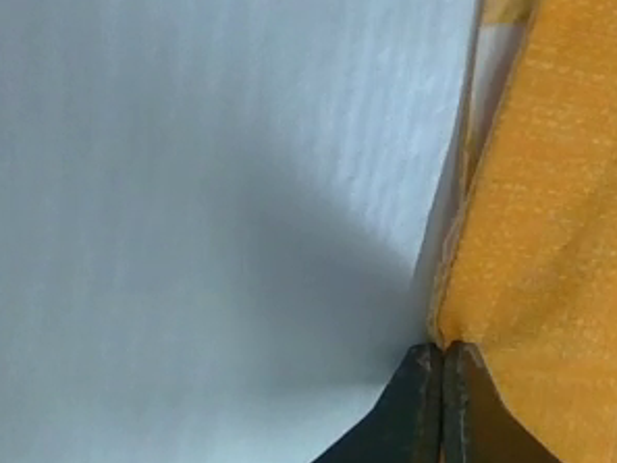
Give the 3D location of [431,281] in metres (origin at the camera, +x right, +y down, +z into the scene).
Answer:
(0.021, 0.009, 0.138)

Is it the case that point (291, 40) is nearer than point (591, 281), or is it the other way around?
point (291, 40)

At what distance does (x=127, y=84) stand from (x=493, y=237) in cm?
6.2

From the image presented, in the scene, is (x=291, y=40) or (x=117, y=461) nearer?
(x=291, y=40)

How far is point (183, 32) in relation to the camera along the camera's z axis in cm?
11.1

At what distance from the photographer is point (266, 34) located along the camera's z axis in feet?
0.373

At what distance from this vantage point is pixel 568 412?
152 millimetres

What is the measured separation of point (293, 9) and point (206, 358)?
0.056 metres

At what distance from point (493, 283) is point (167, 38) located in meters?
0.066

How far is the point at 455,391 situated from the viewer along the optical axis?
0.114 m

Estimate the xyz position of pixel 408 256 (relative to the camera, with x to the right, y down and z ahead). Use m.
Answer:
(0.017, 0.004, 0.134)

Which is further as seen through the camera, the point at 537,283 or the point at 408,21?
the point at 537,283

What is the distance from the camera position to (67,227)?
119 millimetres

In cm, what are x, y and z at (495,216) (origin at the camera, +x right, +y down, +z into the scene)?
(3.1, -0.2, 13.3)

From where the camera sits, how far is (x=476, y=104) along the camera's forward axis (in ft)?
0.411

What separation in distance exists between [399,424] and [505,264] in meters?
0.046

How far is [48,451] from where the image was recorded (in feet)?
0.436

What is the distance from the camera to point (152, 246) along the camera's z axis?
4.83 inches

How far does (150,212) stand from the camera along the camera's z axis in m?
0.121

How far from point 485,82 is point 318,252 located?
0.037m
